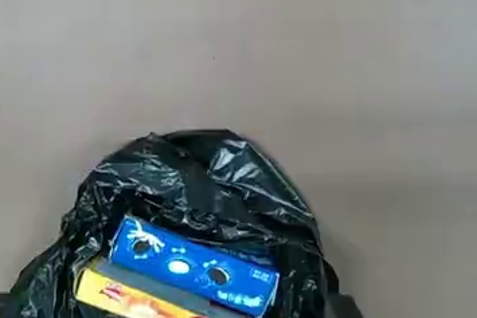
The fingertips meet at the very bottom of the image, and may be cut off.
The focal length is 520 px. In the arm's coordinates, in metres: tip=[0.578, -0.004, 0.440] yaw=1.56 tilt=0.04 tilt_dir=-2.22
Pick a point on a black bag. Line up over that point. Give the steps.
Black bag: pixel (204, 184)
Spot straight below the gripper: (213, 143)
Gap right in the image ≈ -0.007 m
Gap up in the image ≈ -0.032 m
Image right, in the arm's axes = (cos(yaw), sin(yaw)) = (cos(1.56), sin(1.56)) = (0.011, 1.000)
Image up, in the arm's axes = (-sin(yaw), cos(yaw)) = (-1.000, 0.011)
Move = gap right * image right + gap up * image up = -0.007 * (0.011, 1.000) + (-0.032) * (-1.000, 0.011) = (0.032, -0.007) m
New position = tip + move = (0.578, -0.004) + (0.032, -0.007) = (0.610, -0.011) m
Distance to move = sqrt(0.032^2 + (-0.007)^2) = 0.033 m
Lined up to begin with (within 0.02 m)? 0.033 >= 0.02, so no
